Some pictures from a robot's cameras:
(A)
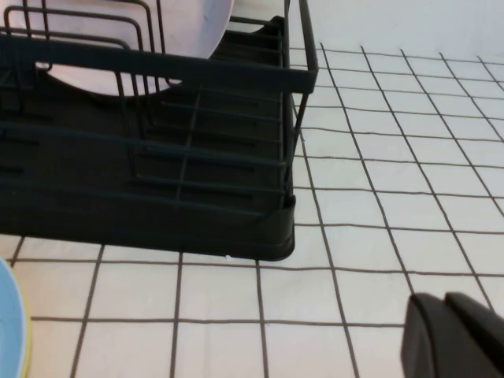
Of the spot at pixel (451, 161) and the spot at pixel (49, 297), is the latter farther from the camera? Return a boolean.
false
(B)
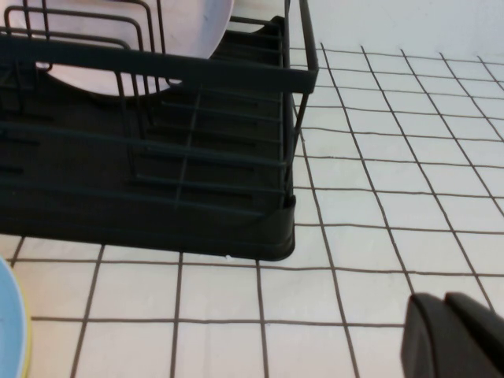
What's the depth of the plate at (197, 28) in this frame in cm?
39.4 cm
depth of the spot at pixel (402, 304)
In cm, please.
31.6 cm
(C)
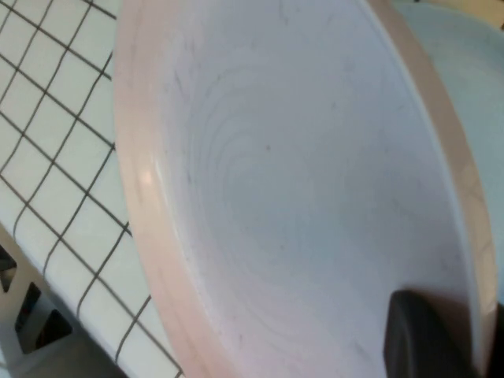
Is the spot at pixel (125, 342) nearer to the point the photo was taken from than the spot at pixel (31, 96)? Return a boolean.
true
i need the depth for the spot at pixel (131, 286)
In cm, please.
38.9 cm
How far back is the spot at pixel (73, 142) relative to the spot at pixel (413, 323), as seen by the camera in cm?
33.6 cm
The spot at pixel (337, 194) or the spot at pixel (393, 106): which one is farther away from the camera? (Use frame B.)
the spot at pixel (393, 106)
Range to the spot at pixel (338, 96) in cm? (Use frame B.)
48.9 cm
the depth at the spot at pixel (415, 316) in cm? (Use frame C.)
10.3 cm
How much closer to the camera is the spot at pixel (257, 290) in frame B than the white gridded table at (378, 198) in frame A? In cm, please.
7.9 cm
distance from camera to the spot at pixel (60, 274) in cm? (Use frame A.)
30.2 cm
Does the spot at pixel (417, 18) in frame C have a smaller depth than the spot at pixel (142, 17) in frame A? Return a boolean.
true
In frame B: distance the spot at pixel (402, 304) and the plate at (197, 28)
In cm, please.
26.6 cm
